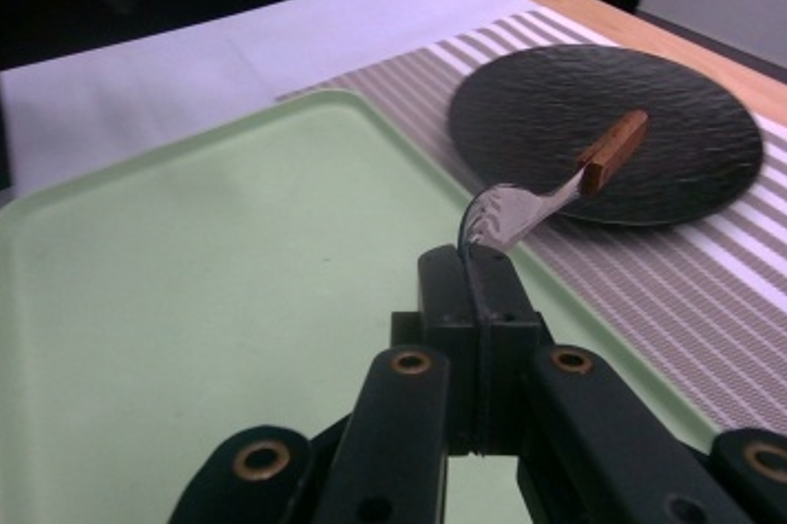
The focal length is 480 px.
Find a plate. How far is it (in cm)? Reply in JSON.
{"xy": [679, 116], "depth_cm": 35.0}
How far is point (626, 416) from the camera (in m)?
0.06
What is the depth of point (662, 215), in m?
0.27
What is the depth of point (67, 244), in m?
0.30
